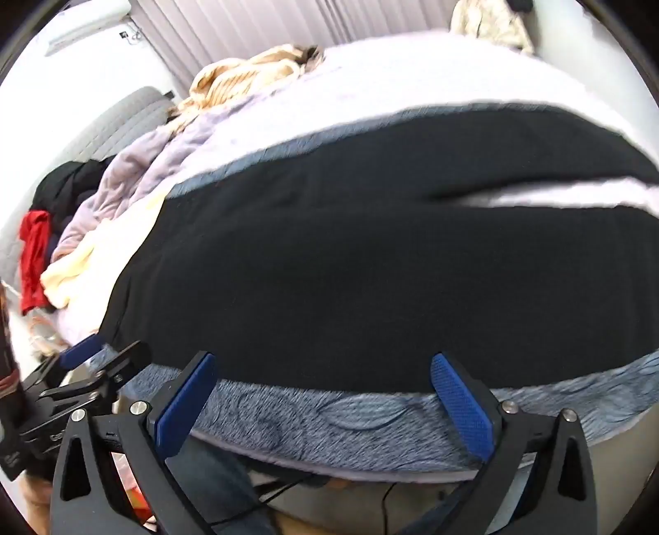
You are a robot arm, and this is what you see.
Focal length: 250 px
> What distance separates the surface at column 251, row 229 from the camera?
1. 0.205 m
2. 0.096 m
1
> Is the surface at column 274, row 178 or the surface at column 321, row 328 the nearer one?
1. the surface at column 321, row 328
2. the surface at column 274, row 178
1
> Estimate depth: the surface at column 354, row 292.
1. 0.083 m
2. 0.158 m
2
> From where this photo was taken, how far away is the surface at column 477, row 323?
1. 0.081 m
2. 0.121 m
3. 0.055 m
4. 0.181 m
2
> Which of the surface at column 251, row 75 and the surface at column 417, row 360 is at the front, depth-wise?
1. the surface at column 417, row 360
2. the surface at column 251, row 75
1
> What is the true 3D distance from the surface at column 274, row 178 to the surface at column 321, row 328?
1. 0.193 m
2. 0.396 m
1
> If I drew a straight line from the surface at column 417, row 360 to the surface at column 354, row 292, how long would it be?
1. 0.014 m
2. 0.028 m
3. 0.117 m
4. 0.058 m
4
